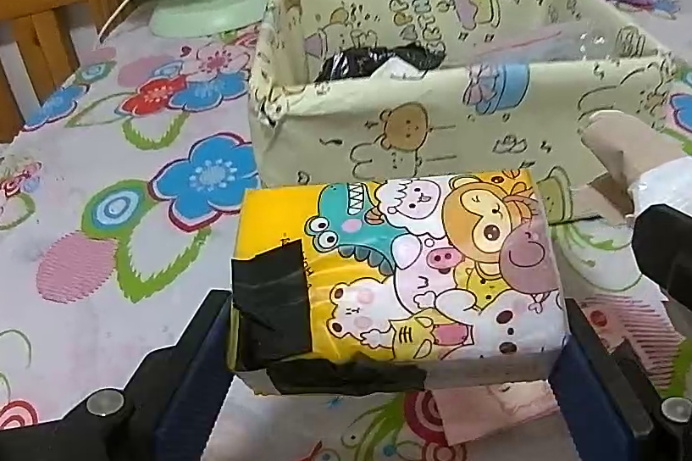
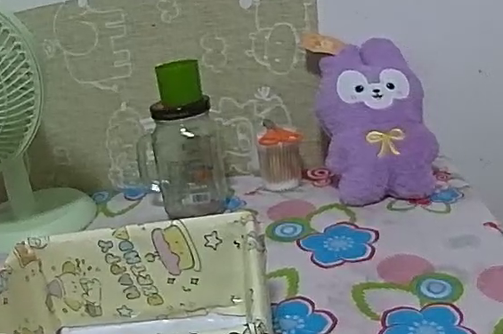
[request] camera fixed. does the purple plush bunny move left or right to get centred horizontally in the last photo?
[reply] left
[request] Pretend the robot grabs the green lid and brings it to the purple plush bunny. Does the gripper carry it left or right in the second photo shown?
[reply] right
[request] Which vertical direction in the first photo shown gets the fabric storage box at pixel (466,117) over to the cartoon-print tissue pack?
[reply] down
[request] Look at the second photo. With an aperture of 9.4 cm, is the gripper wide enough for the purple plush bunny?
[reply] no
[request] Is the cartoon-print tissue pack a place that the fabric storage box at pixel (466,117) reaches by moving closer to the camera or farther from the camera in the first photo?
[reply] closer
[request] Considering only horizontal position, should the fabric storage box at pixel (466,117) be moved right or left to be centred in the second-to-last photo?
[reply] left
